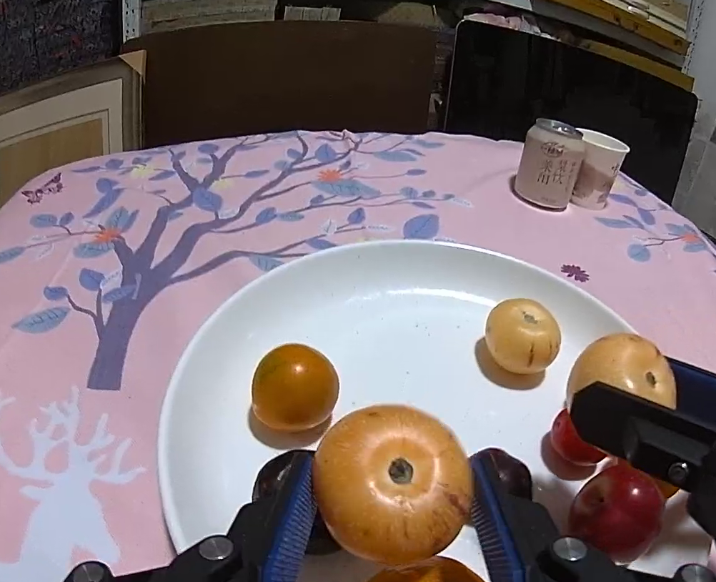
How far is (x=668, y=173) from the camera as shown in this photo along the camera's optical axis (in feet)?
4.445

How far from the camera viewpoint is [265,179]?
1.428 feet

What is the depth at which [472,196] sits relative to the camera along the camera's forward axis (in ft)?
1.433

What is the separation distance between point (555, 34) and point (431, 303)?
4.730 feet

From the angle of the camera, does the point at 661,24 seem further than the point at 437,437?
Yes

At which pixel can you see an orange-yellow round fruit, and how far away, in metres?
[394,495], 0.095 metres

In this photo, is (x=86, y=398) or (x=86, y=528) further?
(x=86, y=398)

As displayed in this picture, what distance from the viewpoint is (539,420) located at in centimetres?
20.4

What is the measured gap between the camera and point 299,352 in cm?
18.2

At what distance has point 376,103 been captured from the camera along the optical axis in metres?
1.205

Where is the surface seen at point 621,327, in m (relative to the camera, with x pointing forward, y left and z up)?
(0.228, -0.156, -0.017)

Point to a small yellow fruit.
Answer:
[521,336]

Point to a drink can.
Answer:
(552, 166)

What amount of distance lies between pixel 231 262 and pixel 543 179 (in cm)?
32.3

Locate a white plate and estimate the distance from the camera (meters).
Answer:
(398,314), 0.258 meters

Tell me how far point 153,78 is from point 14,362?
1111mm

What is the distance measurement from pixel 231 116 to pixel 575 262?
1.067 metres

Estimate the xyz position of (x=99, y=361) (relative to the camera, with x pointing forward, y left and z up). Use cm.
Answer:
(22.6, 15.4, -3.6)

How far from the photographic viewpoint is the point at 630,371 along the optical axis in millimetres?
113

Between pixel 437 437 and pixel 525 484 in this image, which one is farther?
pixel 525 484

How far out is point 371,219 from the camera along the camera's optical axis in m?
0.377

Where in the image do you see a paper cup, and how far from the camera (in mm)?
[601,169], 432 mm
